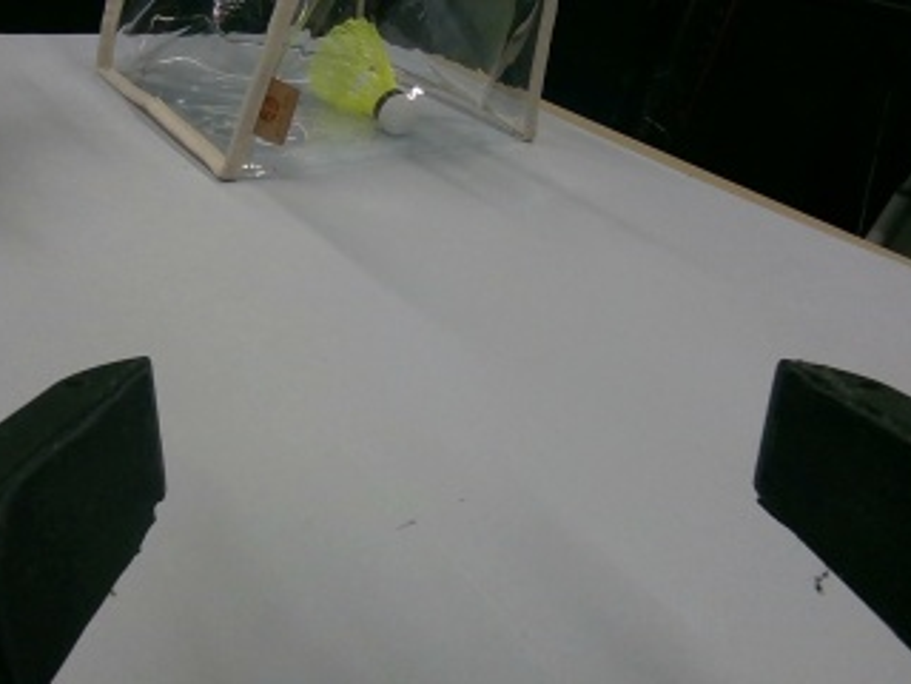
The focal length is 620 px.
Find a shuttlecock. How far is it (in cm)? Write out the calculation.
Position in the image: (354, 84)
Endpoints: (334, 105), (390, 66)
Apparent size = √((390 - 334)² + (105 - 66)²) = 68 px
Actual size ≈ 4.9 cm
Depth = focal length · actual size / apparent size = 620 · 4.9 / 68 = 44.7 cm
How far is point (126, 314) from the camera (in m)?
0.234
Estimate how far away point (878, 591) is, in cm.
7.3
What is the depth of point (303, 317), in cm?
25.0
